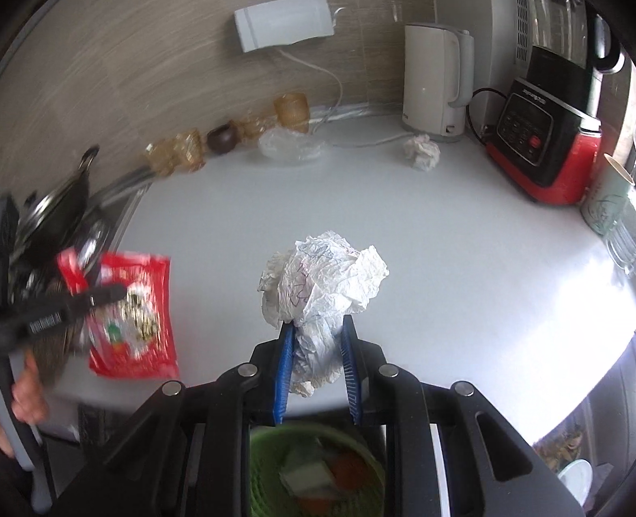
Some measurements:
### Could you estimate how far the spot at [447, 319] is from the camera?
0.225 m

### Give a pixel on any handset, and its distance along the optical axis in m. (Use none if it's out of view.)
none

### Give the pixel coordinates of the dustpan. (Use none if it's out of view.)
none

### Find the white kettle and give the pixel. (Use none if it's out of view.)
[435, 78]

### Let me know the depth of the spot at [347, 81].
0.484 m

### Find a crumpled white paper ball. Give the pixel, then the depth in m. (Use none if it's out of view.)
[322, 277], 0.117 m

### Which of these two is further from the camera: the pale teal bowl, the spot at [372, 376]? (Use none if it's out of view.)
none

